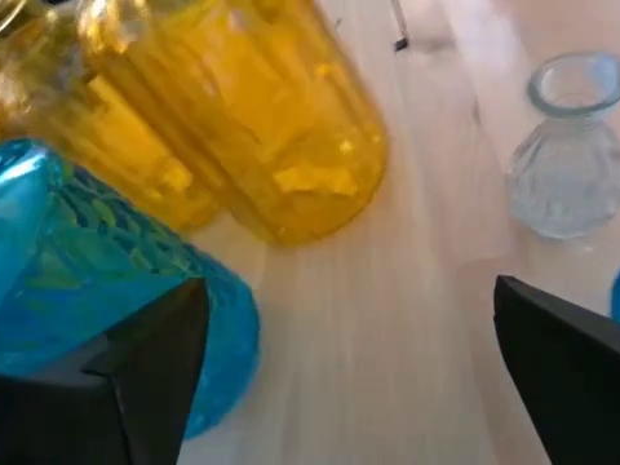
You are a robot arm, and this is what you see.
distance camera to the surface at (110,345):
6.9 cm
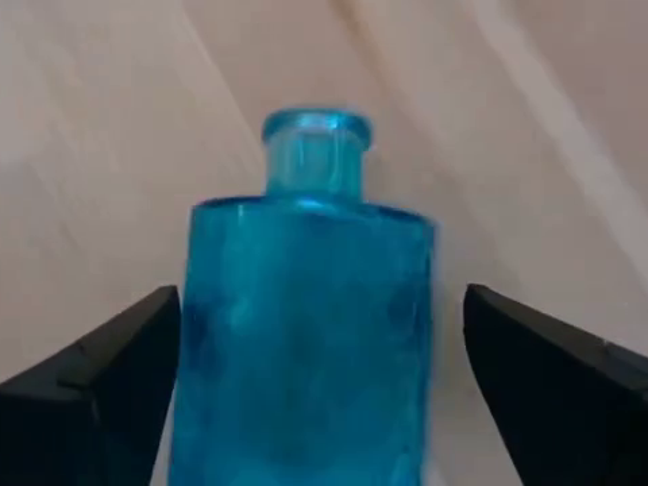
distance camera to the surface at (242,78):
16.2 cm
